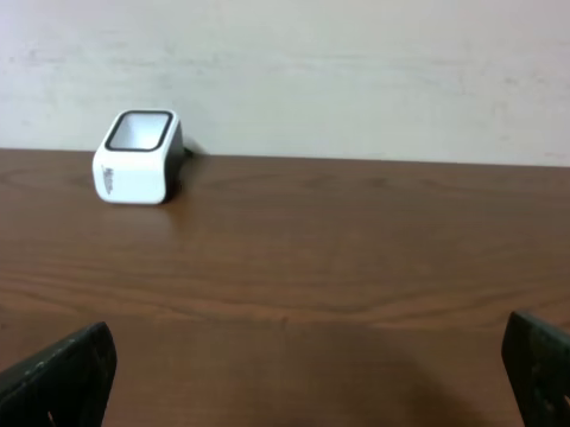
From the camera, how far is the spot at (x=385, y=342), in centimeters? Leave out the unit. 30.1
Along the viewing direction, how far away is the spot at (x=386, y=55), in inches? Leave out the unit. 20.4
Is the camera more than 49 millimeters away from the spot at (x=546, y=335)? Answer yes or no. Yes.
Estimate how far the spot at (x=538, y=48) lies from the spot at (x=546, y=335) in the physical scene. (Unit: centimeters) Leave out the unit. 56.3
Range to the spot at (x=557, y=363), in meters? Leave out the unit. 0.076
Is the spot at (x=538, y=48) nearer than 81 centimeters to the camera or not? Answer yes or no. Yes.
